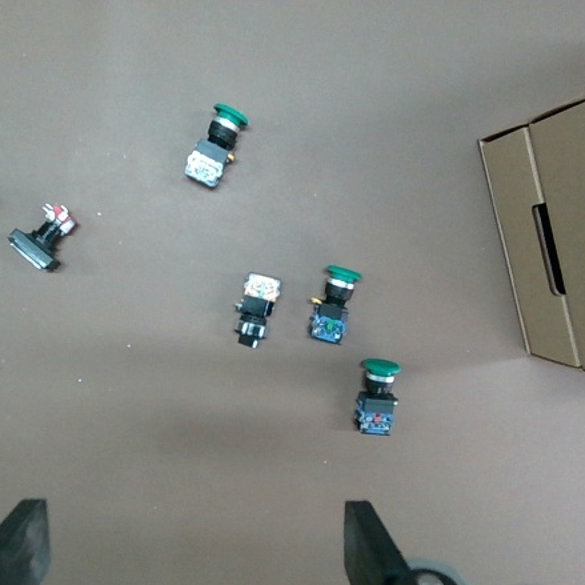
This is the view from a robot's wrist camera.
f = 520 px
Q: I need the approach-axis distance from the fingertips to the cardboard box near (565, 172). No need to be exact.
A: 28 cm.
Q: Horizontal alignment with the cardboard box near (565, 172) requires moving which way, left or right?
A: Right, that's it.
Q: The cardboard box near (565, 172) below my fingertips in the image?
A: No.
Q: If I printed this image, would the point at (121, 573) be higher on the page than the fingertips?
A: No.
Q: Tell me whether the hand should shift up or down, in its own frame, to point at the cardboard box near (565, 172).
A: Move up.
